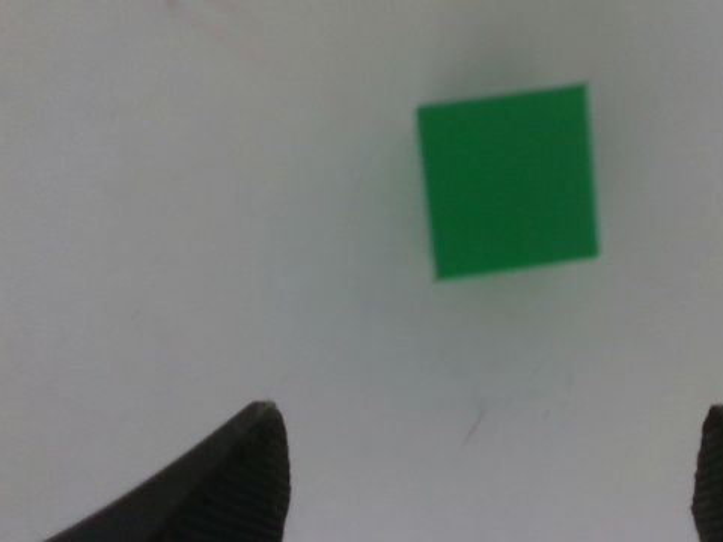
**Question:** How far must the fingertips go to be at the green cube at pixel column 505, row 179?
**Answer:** 0.098 m

